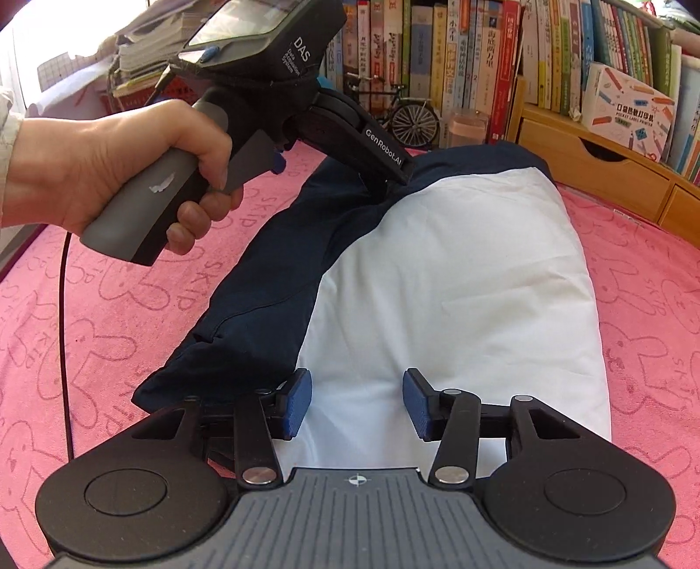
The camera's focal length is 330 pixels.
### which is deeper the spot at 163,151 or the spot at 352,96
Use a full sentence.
Comparing the spot at 352,96 and the spot at 163,151, the more distant object is the spot at 352,96.

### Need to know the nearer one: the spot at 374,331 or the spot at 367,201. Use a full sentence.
The spot at 374,331 and the spot at 367,201 differ in depth, and the closer of them is the spot at 374,331.

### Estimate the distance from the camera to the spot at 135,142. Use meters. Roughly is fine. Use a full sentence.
The camera sees the spot at 135,142 at a depth of 0.09 m.

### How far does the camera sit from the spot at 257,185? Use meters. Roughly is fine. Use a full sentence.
Looking through the camera, the spot at 257,185 is about 0.33 m away.

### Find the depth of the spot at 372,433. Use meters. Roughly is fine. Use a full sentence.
The spot at 372,433 sits 0.13 m from the camera.

